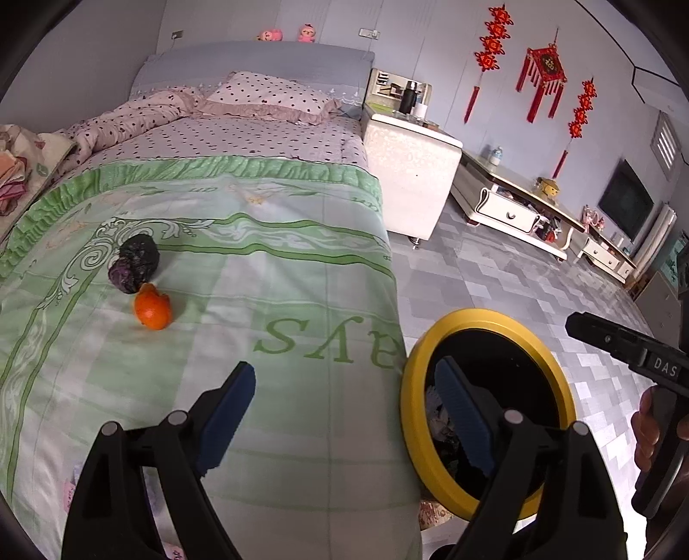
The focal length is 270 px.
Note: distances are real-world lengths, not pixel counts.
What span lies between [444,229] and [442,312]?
788 millimetres

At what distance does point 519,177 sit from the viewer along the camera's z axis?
1.917 meters

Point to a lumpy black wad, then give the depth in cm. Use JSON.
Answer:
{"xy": [139, 250], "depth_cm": 25.5}

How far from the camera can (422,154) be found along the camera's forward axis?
1.036 meters

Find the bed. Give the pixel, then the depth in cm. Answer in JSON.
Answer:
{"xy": [267, 142], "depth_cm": 83.0}

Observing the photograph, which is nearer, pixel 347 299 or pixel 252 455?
pixel 252 455

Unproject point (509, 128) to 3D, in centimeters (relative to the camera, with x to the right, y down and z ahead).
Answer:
(152.9, -152.9, 173.7)

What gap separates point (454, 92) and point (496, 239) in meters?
1.308

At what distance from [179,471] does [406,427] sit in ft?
0.671

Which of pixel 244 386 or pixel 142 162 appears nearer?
pixel 244 386

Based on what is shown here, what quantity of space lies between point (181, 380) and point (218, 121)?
1.426 m

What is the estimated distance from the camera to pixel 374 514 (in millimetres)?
162

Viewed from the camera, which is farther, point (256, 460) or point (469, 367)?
point (469, 367)

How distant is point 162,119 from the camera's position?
0.976 meters

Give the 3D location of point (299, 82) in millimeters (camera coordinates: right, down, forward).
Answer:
(-304, -1413, 1340)

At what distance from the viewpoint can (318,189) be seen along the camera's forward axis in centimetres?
53.6

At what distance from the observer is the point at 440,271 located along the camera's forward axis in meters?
1.260

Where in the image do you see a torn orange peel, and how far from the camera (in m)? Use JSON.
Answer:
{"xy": [153, 307], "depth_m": 0.229}

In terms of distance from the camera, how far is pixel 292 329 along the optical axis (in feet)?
0.909

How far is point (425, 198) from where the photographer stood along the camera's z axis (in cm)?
118.0

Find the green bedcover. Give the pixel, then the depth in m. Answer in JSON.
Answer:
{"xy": [241, 275], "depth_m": 0.322}
